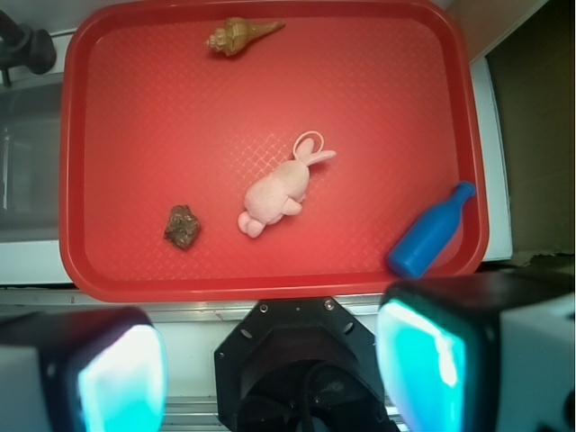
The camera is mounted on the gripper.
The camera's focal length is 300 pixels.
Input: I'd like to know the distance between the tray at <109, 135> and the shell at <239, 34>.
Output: about 16.2 centimeters
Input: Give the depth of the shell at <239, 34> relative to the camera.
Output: about 27.7 centimeters
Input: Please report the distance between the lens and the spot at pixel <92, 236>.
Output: about 28.0 centimeters
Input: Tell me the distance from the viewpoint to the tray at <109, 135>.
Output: about 28.8 centimeters
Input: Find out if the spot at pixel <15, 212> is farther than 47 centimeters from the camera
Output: no
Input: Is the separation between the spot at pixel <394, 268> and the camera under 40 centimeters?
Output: yes
